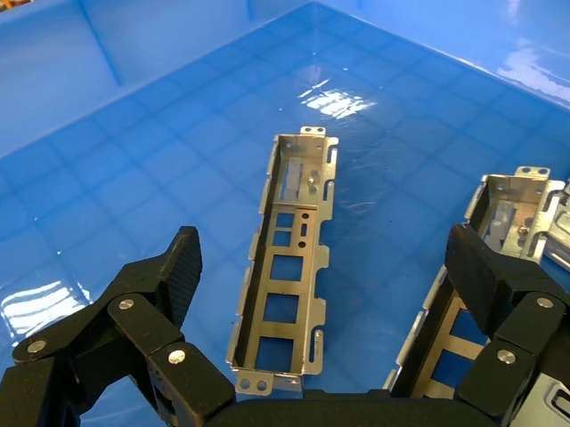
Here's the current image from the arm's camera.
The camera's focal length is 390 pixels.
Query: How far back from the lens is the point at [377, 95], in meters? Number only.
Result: 0.266
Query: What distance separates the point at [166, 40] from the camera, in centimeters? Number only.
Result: 28.8
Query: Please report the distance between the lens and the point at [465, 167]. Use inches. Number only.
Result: 8.7
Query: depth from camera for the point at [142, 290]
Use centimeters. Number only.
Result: 11.4
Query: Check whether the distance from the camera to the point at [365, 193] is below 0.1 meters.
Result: No
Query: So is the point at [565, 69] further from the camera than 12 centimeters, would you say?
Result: Yes
